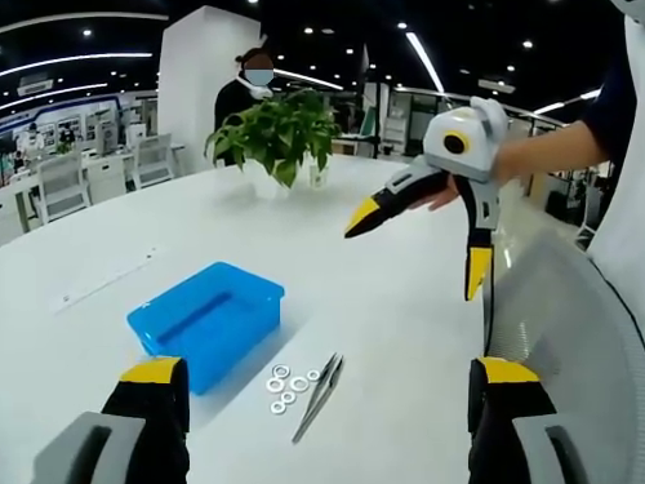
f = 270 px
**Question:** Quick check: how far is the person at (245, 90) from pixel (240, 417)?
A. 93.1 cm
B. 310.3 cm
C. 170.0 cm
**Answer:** C.

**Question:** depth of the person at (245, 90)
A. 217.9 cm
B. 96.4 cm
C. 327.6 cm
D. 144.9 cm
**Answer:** D.

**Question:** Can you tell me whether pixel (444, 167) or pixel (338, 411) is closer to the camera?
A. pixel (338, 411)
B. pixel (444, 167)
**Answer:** A.

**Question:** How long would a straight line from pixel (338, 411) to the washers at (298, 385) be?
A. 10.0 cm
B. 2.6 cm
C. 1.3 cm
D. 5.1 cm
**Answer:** D.

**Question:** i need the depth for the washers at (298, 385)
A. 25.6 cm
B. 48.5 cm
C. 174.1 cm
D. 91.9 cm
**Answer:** A.

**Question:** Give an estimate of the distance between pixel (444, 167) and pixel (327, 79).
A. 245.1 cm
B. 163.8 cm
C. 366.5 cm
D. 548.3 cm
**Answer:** D.

